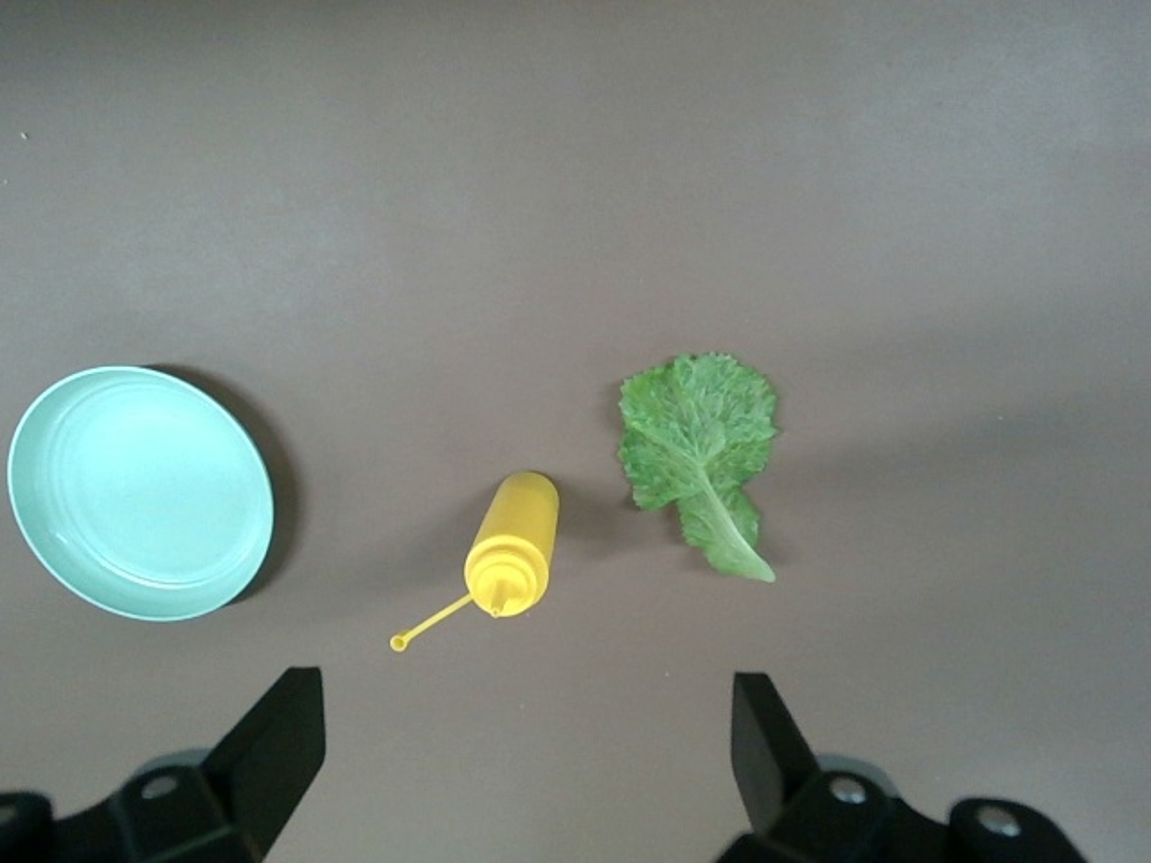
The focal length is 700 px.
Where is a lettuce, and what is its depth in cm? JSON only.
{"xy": [696, 412], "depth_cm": 49.1}
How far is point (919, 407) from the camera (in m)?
0.498
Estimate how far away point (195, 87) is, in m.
0.470
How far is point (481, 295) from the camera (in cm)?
49.3
